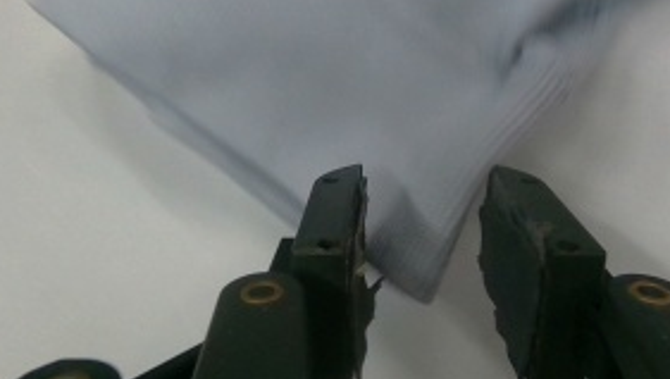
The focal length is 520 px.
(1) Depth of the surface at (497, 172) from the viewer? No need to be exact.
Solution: 103 millimeters
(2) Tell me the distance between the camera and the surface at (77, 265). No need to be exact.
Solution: 168 millimeters
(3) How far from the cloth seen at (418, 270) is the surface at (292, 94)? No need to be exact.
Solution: 69 millimeters
